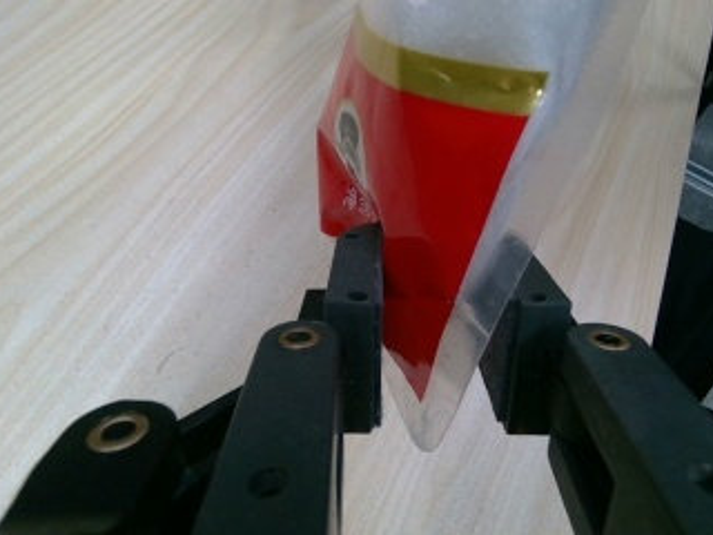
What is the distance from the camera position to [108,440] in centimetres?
6.1

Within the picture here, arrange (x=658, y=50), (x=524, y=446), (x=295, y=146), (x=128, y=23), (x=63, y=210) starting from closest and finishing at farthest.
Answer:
1. (x=524, y=446)
2. (x=63, y=210)
3. (x=295, y=146)
4. (x=128, y=23)
5. (x=658, y=50)

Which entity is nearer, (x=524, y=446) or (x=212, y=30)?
(x=524, y=446)

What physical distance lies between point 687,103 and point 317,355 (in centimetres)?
34.9

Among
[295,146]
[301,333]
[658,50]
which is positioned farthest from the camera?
[658,50]

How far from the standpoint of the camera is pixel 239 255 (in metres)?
0.209

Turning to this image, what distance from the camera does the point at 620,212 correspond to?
0.825ft

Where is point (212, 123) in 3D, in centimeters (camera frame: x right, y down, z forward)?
(-7.0, -7.0, 24.0)

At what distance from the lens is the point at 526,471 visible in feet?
0.598

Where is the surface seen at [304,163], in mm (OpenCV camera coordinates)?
(-25, -50, 236)

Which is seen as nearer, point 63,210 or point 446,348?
point 446,348

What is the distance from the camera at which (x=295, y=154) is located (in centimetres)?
23.8

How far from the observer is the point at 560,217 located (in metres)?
0.244

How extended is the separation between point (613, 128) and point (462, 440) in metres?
0.216

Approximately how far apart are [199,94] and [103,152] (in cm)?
5.5

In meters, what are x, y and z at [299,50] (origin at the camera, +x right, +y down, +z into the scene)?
(-0.032, -0.122, 0.273)

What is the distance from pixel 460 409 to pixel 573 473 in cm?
12.5

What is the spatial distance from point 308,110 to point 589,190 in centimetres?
15.8

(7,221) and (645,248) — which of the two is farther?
(645,248)

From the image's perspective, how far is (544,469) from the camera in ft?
0.601

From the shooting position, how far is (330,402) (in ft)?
0.207

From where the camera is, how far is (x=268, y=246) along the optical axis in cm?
21.3

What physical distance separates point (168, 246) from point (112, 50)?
121 millimetres
